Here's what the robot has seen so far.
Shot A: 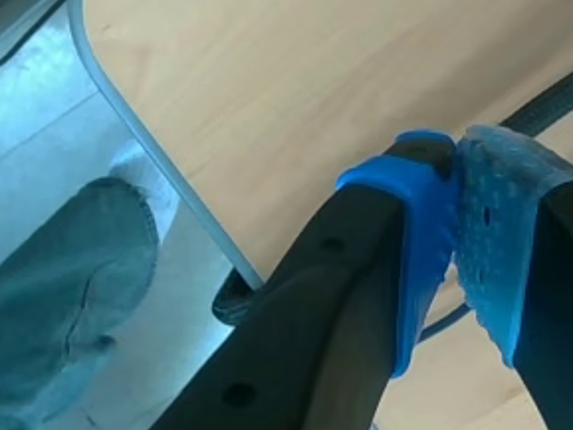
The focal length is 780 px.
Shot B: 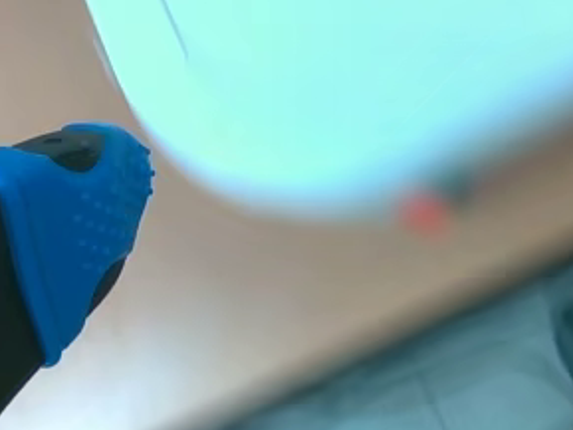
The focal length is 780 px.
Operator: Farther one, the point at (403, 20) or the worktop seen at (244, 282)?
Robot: worktop seen at (244, 282)
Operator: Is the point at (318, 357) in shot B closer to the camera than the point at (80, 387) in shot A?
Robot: Yes
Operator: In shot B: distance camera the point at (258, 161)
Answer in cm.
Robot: 19.2
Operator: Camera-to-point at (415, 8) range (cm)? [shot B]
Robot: 17.1
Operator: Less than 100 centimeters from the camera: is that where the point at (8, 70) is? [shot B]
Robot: Yes
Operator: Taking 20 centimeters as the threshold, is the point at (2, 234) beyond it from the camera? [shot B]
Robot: No
